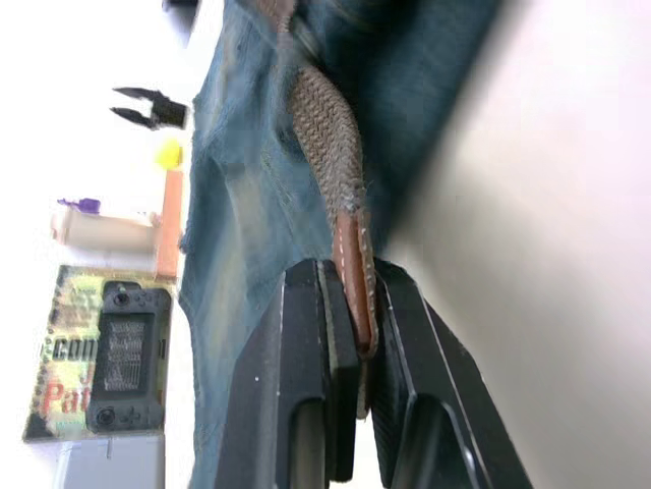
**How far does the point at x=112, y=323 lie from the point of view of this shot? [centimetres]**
57.1 centimetres

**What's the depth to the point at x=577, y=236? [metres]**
0.082 metres

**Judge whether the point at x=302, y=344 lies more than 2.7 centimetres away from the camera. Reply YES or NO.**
YES

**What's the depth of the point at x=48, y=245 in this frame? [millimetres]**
640 millimetres

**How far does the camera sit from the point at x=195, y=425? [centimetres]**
35.3 centimetres

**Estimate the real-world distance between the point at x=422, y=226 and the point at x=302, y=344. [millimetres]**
70 millimetres

